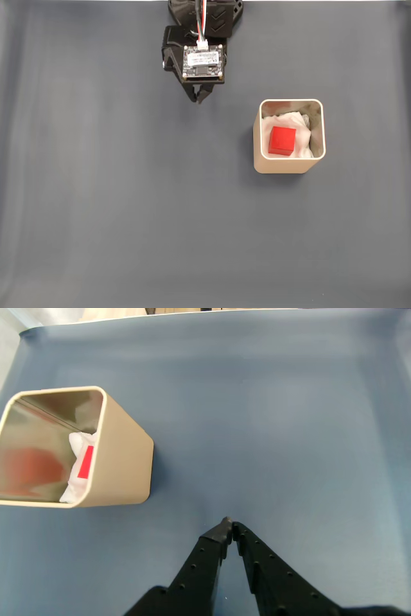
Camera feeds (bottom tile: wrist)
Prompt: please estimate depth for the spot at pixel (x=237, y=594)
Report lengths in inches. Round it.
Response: 6 inches

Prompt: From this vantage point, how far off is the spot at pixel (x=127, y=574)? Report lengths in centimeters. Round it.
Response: 17 centimeters

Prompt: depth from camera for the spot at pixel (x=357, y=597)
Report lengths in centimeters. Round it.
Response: 15 centimeters

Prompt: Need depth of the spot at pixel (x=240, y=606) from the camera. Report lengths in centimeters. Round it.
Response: 16 centimeters

